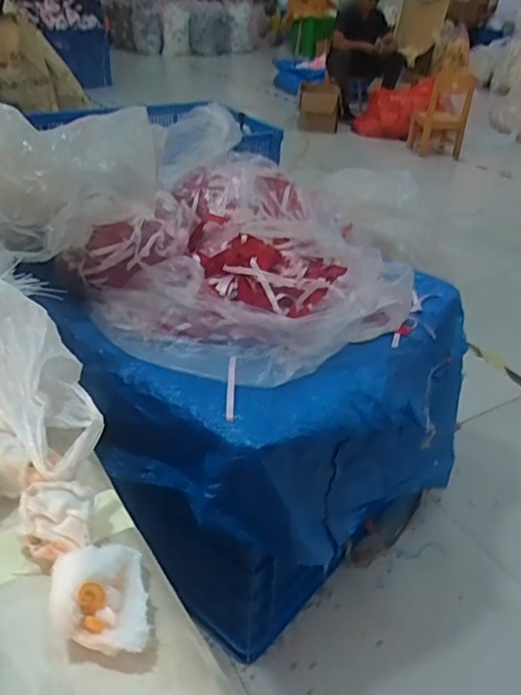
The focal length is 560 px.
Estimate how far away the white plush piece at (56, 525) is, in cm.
38.2
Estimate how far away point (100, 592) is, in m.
0.319
